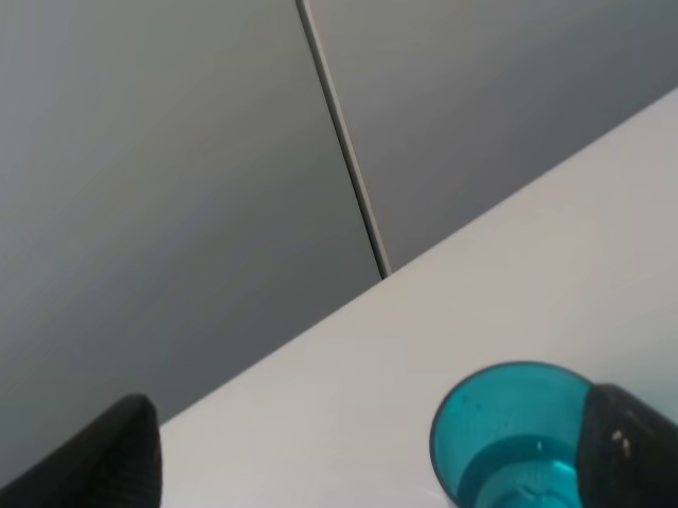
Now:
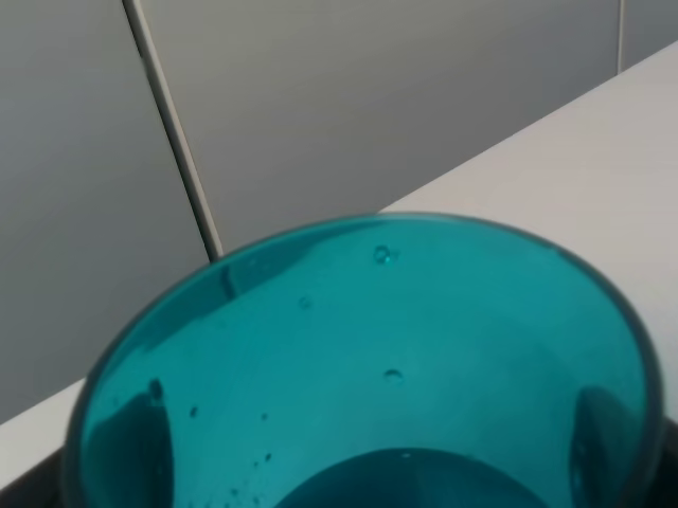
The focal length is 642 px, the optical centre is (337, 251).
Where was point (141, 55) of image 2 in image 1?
[328, 99]
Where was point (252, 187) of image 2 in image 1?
[400, 174]
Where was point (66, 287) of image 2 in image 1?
[280, 252]
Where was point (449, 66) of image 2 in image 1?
[559, 62]
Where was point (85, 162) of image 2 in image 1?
[292, 174]
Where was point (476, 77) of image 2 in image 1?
[582, 67]
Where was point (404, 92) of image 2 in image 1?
[519, 89]
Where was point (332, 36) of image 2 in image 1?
[464, 60]
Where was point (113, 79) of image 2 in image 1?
[311, 118]
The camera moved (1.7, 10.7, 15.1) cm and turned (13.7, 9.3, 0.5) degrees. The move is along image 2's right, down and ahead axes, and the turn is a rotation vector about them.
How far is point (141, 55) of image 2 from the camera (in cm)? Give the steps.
In image 1: (328, 99)
Lens distortion: small
Corrected for the turn = (328, 99) rotated by (-13.7, -9.3, -0.5) degrees = (223, 255)
Shift in y = 255 - 55 = 200 px
Pixels from centre = 255 - 251 = 4 px
Depth = (focal length × move down - pixels from centre × move ahead) / shift = (642 × 10.7 - 4 × 15.1) / 200 = (6869.4 - 60.4) / 200 = 6809 / 200 = 34.0 cm
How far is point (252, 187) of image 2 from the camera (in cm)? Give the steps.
In image 1: (400, 174)
Lens distortion: small
Corrected for the turn = (400, 174) rotated by (-13.7, -9.3, -0.5) degrees = (295, 328)
Shift in y = 328 - 187 = 141 px
Pixels from centre = 328 - 251 = 77 px
Depth = (focal length × move down - pixels from centre × move ahead) / shift = (642 × 10.7 - 77 × 15.1) / 141 = (6869.4 - 1162.7) / 141 = 5706.7 / 141 = 40.5 cm
